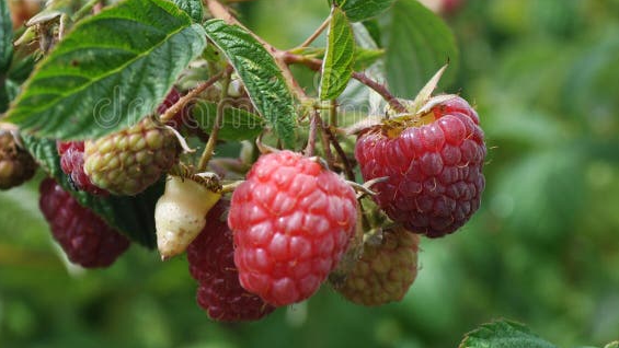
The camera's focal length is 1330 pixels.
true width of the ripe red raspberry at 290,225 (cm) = 1.9
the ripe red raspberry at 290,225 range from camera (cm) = 20.5
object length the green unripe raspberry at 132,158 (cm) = 1.5
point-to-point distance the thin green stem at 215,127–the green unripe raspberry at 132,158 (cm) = 1.7
